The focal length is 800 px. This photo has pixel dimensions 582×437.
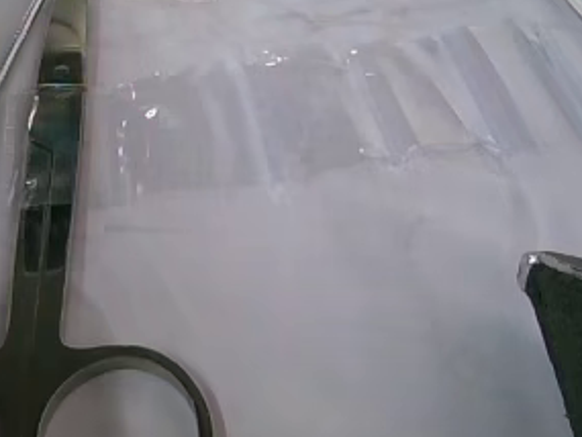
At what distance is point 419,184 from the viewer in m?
0.124

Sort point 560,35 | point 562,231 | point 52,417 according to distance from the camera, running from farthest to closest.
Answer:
1. point 560,35
2. point 562,231
3. point 52,417

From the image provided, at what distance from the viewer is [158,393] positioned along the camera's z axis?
0.329 feet

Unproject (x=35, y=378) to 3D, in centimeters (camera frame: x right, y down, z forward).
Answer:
(-3.3, 2.1, 10.0)

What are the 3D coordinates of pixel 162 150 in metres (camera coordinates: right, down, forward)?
(-0.021, -0.011, 0.131)

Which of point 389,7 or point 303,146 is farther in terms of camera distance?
point 389,7

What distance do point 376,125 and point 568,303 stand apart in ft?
0.154

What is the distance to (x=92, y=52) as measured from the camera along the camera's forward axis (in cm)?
15.1

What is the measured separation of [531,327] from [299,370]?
0.097ft

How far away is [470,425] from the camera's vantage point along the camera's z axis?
0.096m

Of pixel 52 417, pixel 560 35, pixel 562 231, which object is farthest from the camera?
pixel 560 35

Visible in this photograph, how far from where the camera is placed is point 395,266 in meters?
0.114

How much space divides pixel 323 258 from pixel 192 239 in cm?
1.9

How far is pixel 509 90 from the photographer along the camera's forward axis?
0.141 meters

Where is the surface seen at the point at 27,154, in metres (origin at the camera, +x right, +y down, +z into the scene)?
(-0.044, -0.011, 0.129)

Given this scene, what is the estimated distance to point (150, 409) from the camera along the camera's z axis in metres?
0.099

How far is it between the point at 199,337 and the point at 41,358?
0.069ft

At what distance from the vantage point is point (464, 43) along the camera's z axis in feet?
0.497

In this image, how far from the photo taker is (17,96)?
140 millimetres

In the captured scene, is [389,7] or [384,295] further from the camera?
[389,7]

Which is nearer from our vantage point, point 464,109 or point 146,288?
point 146,288

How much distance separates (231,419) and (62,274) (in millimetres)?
34
